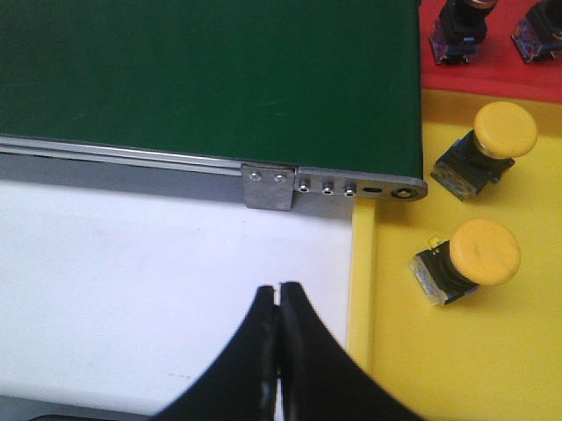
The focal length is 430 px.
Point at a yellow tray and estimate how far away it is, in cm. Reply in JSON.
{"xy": [479, 357], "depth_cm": 28.8}
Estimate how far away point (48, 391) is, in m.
0.276
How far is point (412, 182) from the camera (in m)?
0.259
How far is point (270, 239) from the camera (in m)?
0.317
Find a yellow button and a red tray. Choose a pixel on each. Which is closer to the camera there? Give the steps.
Yellow button: at (485, 252), depth ≈ 23.7 cm
Red tray: at (498, 72), depth ≈ 37.4 cm
Depths: 23.7 < 37.4
Closer: yellow button
